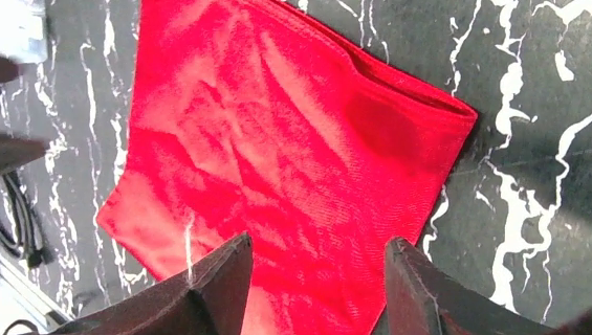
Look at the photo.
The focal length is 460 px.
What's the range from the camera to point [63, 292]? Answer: roughly 22.2 inches
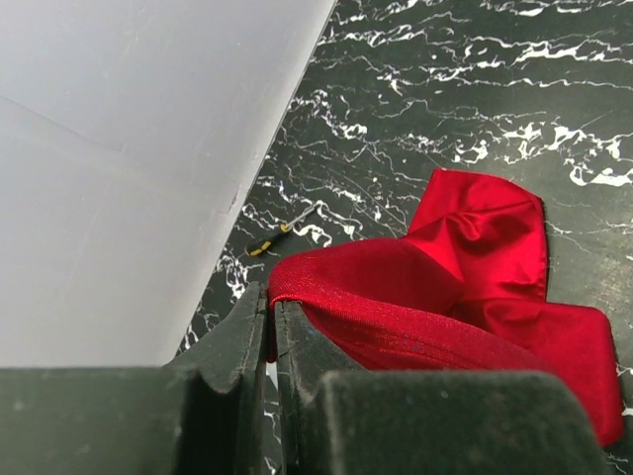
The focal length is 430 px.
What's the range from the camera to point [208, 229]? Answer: roughly 31.3 inches
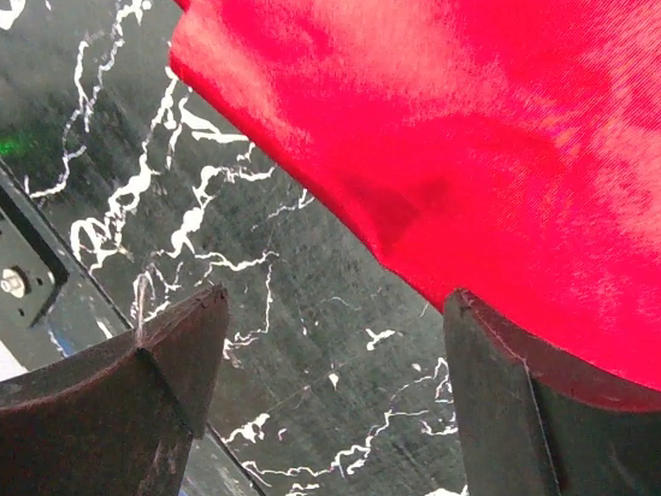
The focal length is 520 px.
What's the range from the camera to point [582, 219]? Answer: roughly 6.1 inches
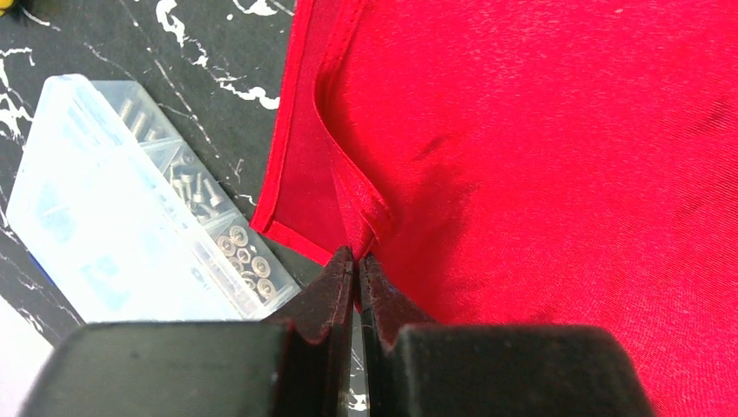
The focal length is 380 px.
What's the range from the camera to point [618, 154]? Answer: roughly 4.9 inches
